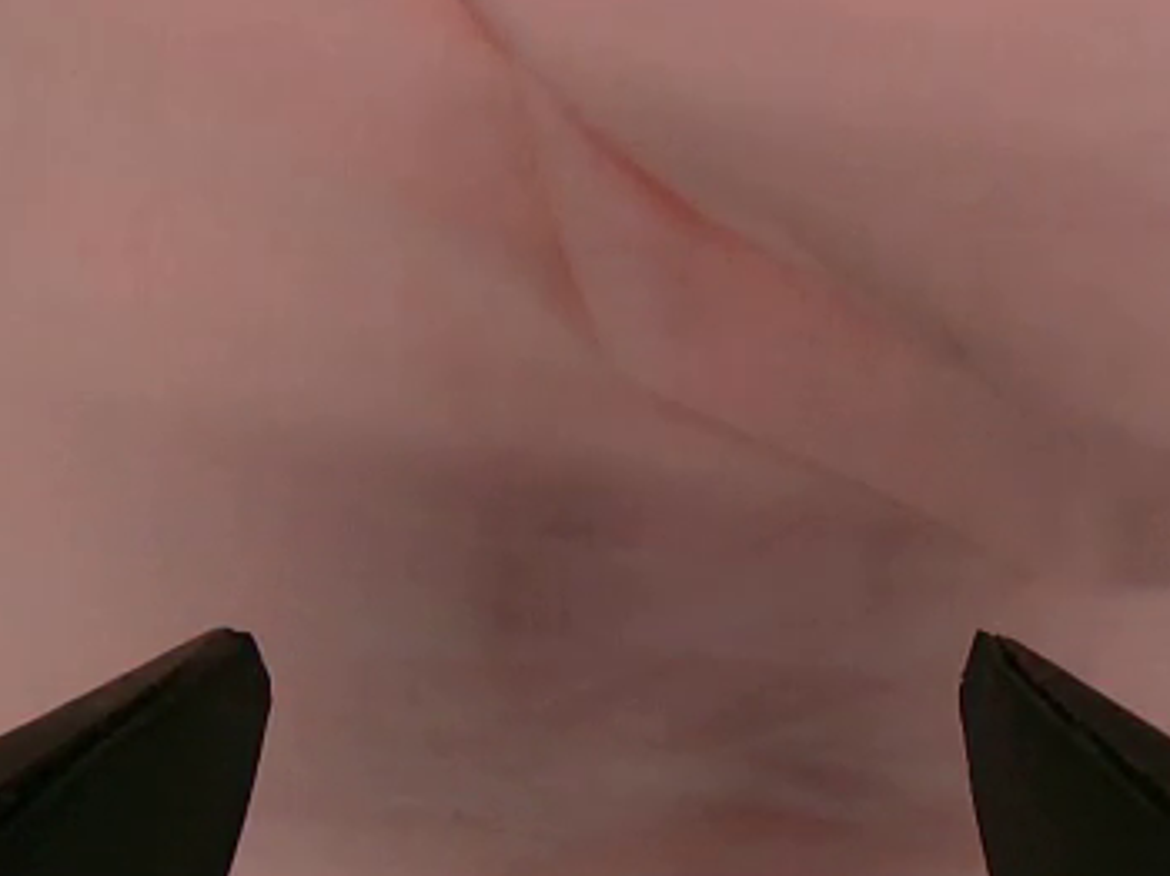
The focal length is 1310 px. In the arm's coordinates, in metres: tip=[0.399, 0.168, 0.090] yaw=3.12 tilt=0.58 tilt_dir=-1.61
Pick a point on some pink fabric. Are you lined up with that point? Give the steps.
Pink fabric: at (610, 222)
Spot straight below the gripper: (627, 478)
Offset right in the image: about -0.002 m
Offset up in the image: about 0.043 m
Image right, in the arm's axes = (cos(yaw), sin(yaw)) = (cos(3.12), sin(3.12)) = (-1.000, 0.022)
Image up, in the arm's axes = (-sin(yaw), cos(yaw)) = (-0.022, -1.000)
Move = offset right * image right + offset up * image up = -0.002 * (-1.000, 0.022) + 0.043 * (-0.022, -1.000) = (0.001, -0.043) m
Goal = tip + move = (0.399, 0.168) + (0.001, -0.043) = (0.400, 0.125) m
Length of the move = sqrt(0.001^2 + (-0.043)^2) = 0.043 m
Lined up (within 0.02 m)? 0.043 >= 0.02, so no
